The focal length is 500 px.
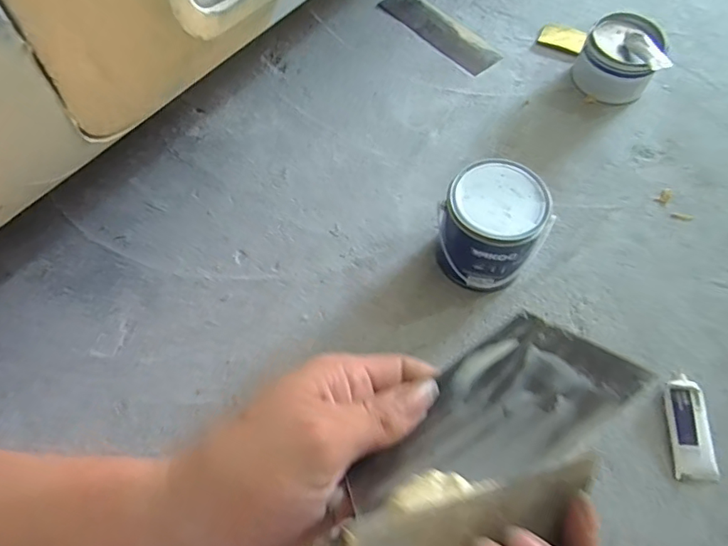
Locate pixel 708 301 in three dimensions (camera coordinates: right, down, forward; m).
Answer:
(0.551, 0.046, 0.798)

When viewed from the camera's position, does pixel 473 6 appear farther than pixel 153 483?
Yes

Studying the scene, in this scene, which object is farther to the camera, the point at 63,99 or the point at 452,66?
the point at 452,66

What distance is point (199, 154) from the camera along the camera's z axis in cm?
95.7

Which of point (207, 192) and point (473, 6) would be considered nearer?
point (207, 192)

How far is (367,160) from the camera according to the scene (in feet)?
3.119

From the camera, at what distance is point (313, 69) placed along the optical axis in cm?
106.3

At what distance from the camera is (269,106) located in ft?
3.297

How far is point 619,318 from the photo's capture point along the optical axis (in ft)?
2.499

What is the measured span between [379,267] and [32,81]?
534 mm

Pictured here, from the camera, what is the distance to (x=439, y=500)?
161 millimetres

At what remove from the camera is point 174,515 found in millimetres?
190

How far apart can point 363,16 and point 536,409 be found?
1124mm

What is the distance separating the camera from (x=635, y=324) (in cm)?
74.9

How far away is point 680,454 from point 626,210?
408 millimetres

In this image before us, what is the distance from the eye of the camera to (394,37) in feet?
3.615

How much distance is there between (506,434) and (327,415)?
0.077 m

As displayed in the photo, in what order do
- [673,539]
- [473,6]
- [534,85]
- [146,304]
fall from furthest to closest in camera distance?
[473,6]
[534,85]
[146,304]
[673,539]

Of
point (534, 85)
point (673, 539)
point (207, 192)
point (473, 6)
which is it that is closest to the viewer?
point (673, 539)

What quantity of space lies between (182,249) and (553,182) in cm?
67.5

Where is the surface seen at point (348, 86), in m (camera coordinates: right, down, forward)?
(-0.033, -0.389, 1.042)

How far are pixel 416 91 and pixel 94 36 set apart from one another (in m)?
0.689

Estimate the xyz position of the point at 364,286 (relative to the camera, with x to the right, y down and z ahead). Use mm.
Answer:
(0, 22, 820)
